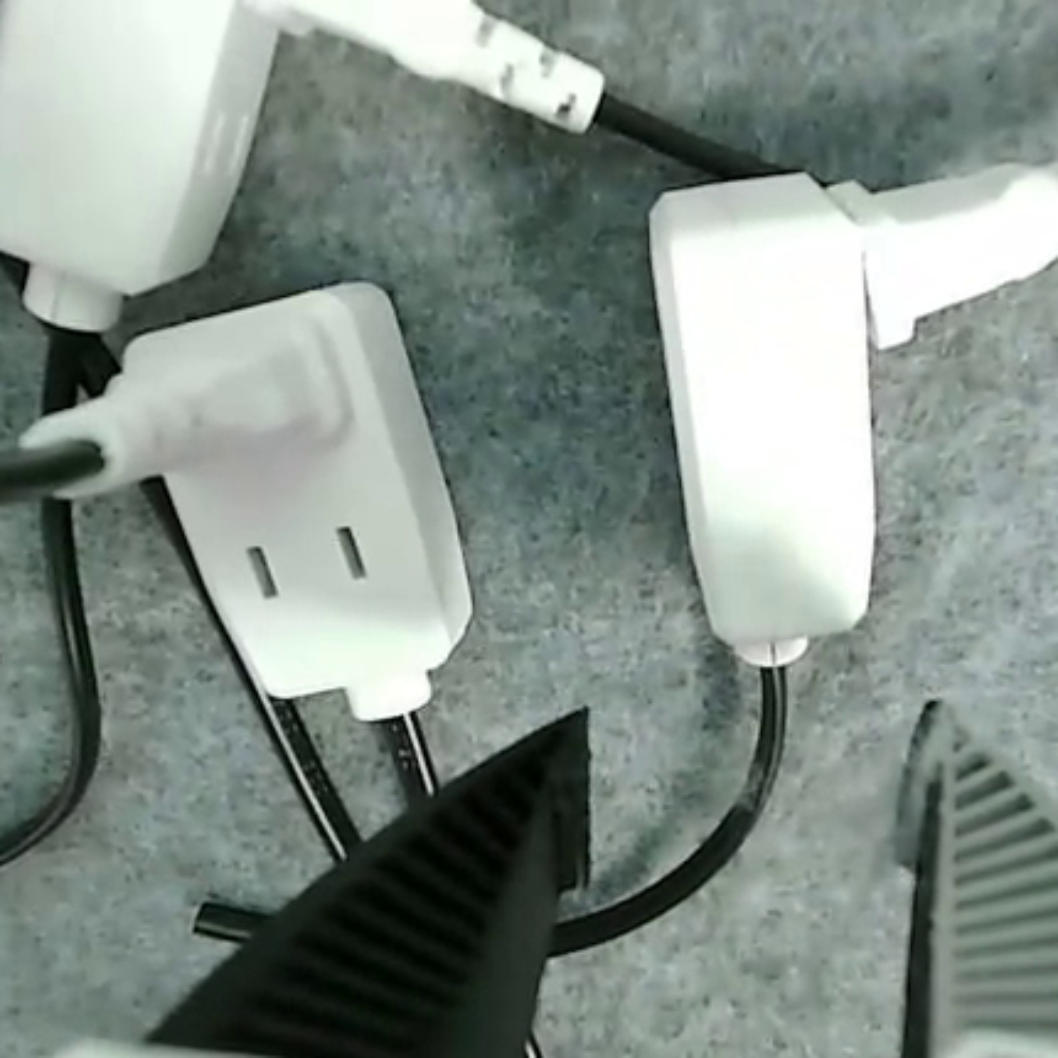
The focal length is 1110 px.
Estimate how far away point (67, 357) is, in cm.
13.6
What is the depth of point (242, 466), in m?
0.131
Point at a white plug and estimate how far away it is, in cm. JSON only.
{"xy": [276, 414], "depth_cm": 11.9}
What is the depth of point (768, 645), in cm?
13.8
